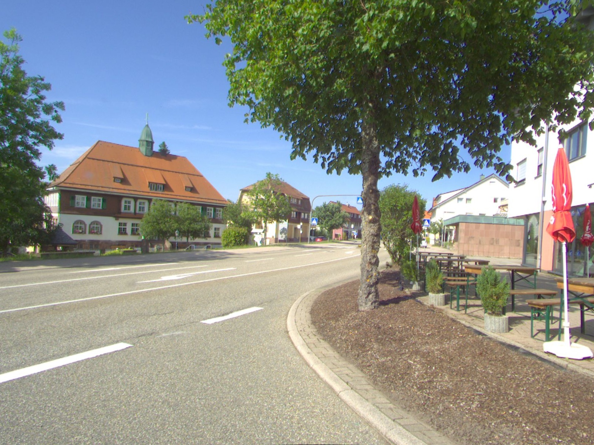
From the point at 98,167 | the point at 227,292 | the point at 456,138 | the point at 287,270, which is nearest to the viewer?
the point at 456,138

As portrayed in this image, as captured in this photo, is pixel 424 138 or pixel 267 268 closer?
pixel 424 138

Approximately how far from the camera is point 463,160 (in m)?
7.59

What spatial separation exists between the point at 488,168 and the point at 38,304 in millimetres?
9725

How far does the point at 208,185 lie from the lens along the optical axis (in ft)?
236

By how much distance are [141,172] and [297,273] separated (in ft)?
189

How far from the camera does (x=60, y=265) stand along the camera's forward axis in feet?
46.5

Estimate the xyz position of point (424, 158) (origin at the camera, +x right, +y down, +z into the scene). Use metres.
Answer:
(2.64, -1.28, 7.46)

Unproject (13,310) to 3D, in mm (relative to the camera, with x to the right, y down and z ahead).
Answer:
(-5239, 1568, 6989)

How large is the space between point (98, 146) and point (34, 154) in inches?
1993

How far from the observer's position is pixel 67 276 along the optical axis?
11.6 meters

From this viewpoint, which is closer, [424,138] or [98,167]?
[424,138]

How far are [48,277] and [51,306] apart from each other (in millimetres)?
4697

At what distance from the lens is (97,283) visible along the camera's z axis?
33.8ft

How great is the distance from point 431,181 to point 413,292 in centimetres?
245

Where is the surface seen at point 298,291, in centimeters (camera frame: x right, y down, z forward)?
(5, 181, 993)

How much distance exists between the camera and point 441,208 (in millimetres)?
64699

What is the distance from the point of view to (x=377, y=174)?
6.52 metres

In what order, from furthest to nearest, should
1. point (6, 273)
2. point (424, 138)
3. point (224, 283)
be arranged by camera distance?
point (6, 273)
point (224, 283)
point (424, 138)

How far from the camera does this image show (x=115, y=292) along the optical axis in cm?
907

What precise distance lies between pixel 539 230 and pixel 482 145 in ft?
36.5

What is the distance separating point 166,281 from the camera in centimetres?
1108

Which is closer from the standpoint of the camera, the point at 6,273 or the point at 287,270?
the point at 6,273
